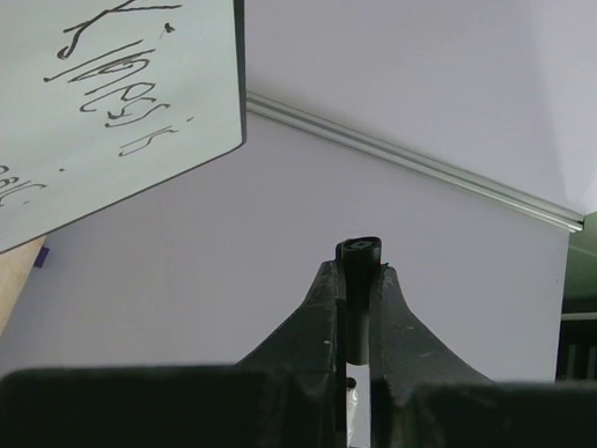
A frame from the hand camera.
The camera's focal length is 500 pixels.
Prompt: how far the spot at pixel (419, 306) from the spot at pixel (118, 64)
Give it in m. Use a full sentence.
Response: The spot at pixel (118, 64) lies at a distance from the spot at pixel (419, 306) of about 0.768m.

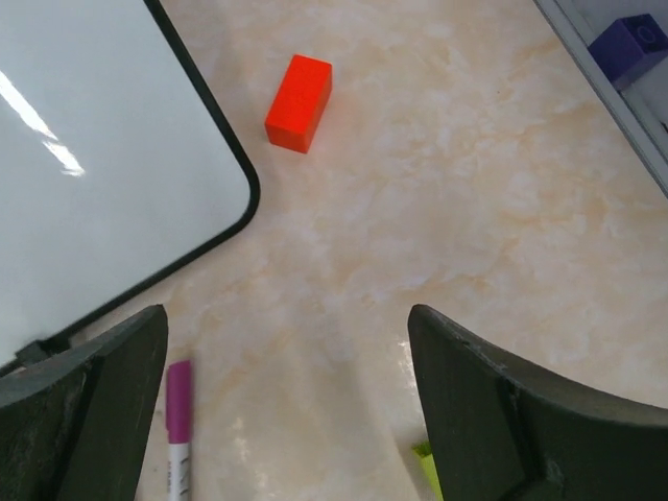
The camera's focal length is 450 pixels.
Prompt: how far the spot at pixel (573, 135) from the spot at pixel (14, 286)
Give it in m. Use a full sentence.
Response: The spot at pixel (14, 286) lies at a distance from the spot at pixel (573, 135) of about 0.322m.

